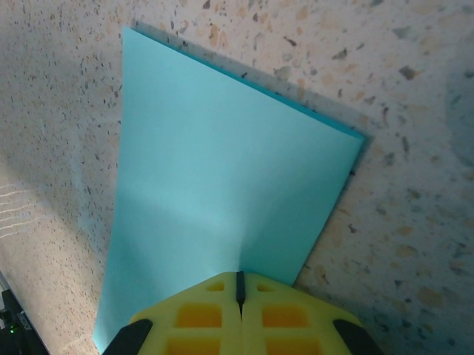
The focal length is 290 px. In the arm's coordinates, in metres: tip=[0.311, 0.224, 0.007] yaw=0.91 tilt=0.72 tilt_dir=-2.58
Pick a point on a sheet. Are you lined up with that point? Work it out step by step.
Sheet: at (223, 170)
Where the gripper would land if lowered vertically: (246, 285)
Gap right in the picture ≈ -0.009 m
Gap up in the picture ≈ 0.037 m
Picture right, in the arm's axes = (cos(yaw), sin(yaw)) = (cos(0.91), sin(0.91)) = (0.614, 0.790)
Picture up, in the arm's axes = (-sin(yaw), cos(yaw)) = (-0.790, 0.614)
Move = gap right × picture right + gap up × picture up = -0.009 × (0.614, 0.790) + 0.037 × (-0.790, 0.614) = (-0.035, 0.016) m
Goal = tip + move = (0.311, 0.224) + (-0.035, 0.016) = (0.276, 0.240) m
Distance to move = √((-0.035)² + 0.016²) = 0.038 m
Lined up (within 0.02 m)? 0.038 ≥ 0.02, so no
